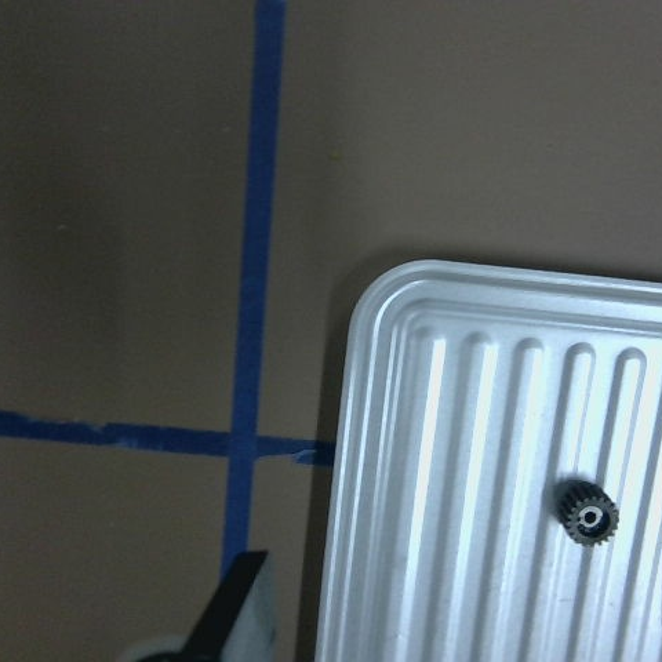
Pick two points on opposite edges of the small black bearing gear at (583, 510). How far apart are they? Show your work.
Actual span ≈ 2.0 cm
Edge pixels: (563, 525), (606, 496)
Span in pixels = sqrt((606 - 563)^2 + (525 - 496)^2) = 52 px
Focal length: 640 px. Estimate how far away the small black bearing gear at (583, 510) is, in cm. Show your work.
Depth = focal length * actual span / span in pixels = 640 * 2.0 / 52 = 24.6 cm
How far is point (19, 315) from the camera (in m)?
0.236
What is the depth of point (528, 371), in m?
0.249
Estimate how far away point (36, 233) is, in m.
0.232
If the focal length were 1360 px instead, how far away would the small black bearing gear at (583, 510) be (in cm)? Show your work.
Depth = focal length * actual span / span in pixels = 1360 * 2.0 / 52 = 52.3 cm
